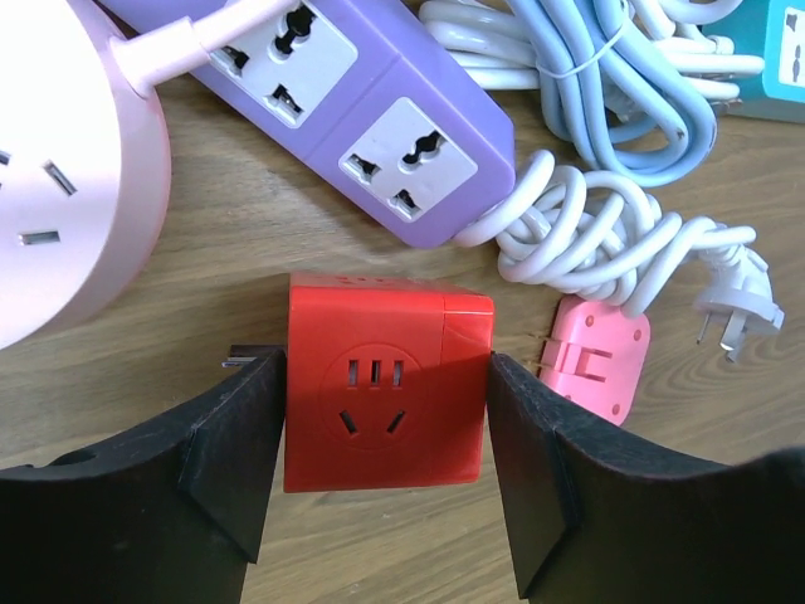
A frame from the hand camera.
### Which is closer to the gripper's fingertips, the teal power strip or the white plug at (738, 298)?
the white plug

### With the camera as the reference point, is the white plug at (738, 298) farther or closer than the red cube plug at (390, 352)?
farther

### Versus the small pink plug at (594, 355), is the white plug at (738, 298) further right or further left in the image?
right

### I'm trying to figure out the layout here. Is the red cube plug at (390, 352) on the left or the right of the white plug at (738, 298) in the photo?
left

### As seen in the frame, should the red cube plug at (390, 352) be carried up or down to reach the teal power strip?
up

